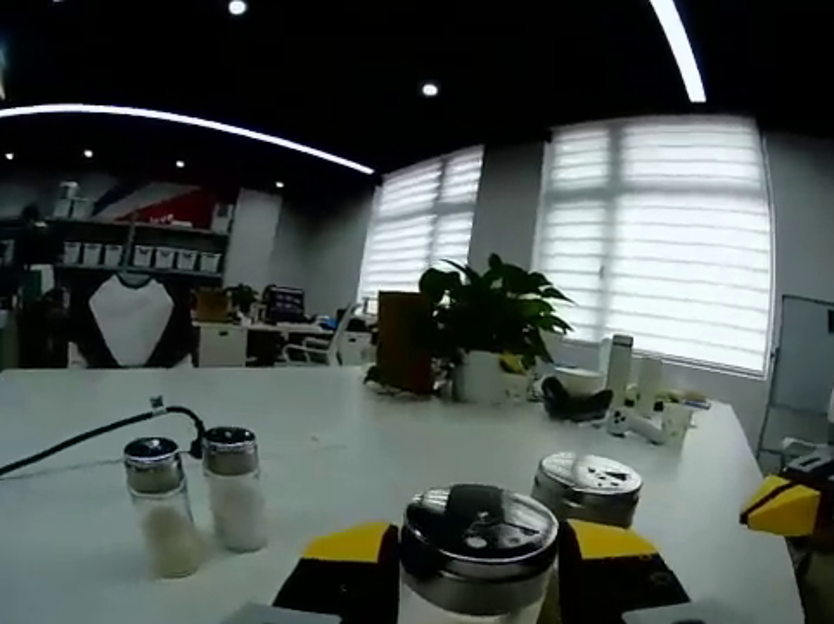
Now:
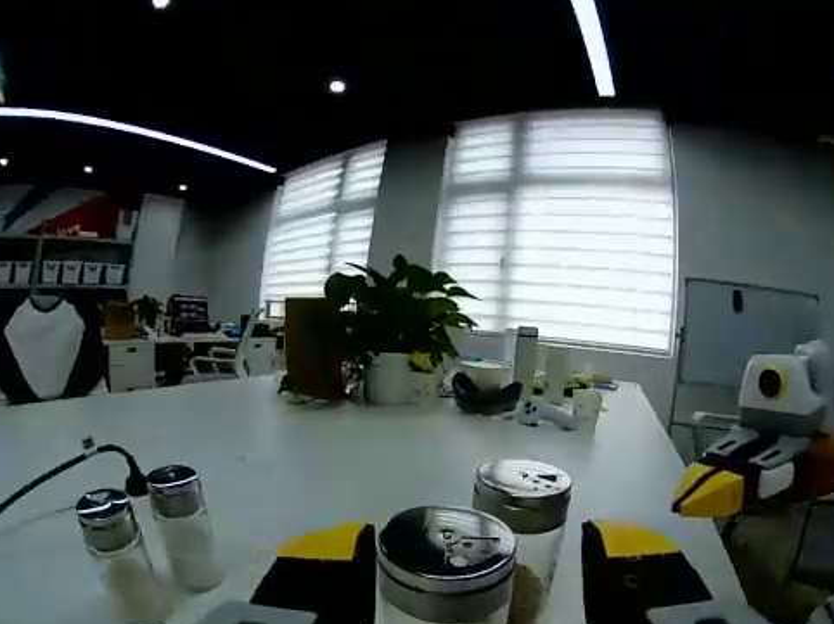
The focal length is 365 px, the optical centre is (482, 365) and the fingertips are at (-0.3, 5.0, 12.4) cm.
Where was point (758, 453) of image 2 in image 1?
out of view
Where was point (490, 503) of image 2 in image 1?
[549, 496]
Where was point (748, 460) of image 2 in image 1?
[828, 478]
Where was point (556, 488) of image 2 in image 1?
[623, 487]
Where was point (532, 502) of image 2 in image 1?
[594, 499]
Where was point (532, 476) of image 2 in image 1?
[598, 472]
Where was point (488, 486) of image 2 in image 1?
[549, 478]
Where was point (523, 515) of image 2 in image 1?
[583, 513]
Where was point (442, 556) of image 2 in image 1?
[464, 533]
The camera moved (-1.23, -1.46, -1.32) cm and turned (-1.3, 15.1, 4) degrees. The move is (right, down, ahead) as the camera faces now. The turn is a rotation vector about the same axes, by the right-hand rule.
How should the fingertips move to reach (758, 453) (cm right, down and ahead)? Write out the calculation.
In image 1: out of view, so can't triangulate
Depth by eye ≈ 19.6 cm
Right of the camera ≈ 19.4 cm
Down from the camera ≈ 6.2 cm
From the fingertips = (right, down, depth) - fingertips = (19.4, 6.2, 19.6) - (-0.3, 5.0, 12.4) = (19.7, 1.2, 7.2) cm
Is that point where the fingertips would close? no
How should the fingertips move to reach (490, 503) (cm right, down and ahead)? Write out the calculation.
In image 1: (549, 496)
Lens distortion: too large to triangulate
Depth by eye ≈ 17.7 cm
Right of the camera ≈ 0.4 cm
Down from the camera ≈ 7.1 cm
From the fingertips = (right, down, depth) - fingertips = (0.4, 7.1, 17.7) - (-0.3, 5.0, 12.4) = (0.7, 2.1, 5.3) cm
Is that point where the fingertips would close? no
